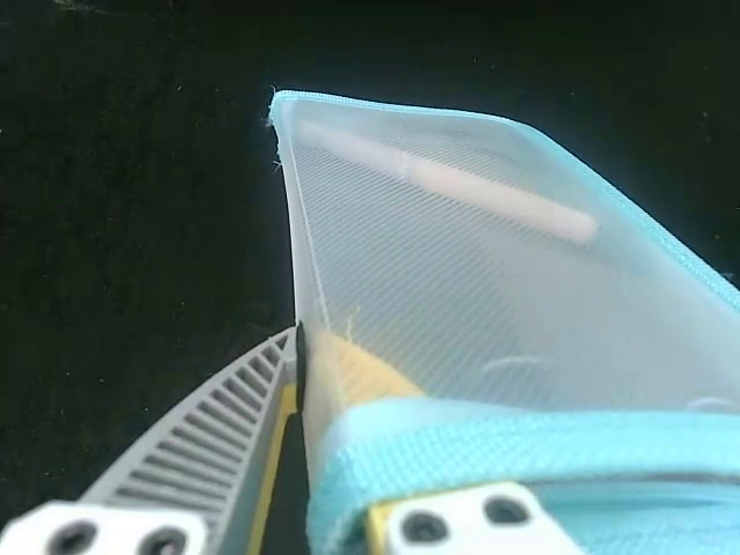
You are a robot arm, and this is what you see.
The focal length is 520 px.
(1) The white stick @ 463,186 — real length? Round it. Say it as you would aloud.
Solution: Fifteen centimetres
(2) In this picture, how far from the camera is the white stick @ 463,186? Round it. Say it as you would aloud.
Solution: Twenty-six centimetres
